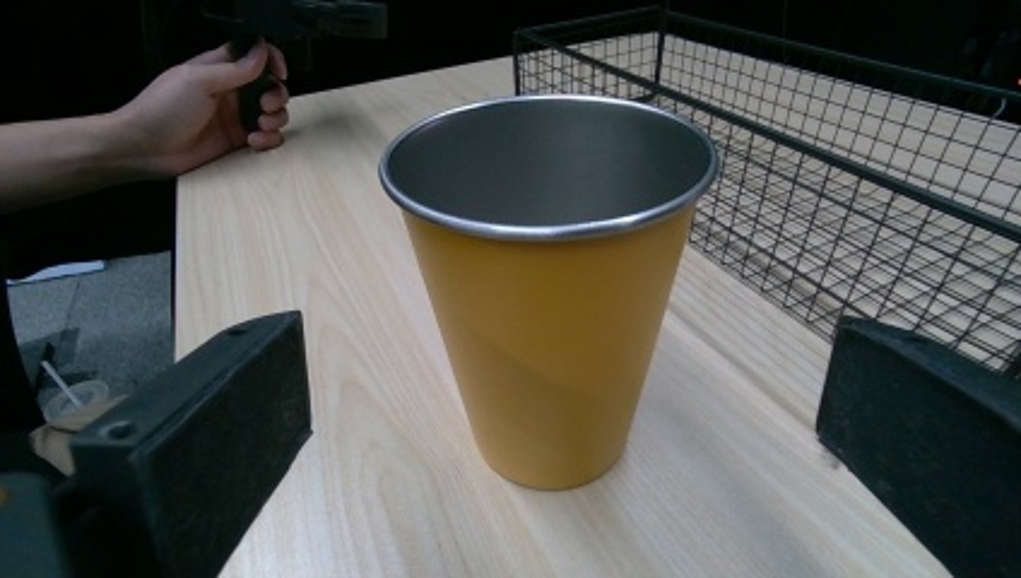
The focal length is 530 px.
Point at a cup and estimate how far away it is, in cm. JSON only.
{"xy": [550, 290], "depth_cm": 11.7}
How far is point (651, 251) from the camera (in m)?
0.118
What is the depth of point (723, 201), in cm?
33.1
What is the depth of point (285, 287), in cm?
28.5
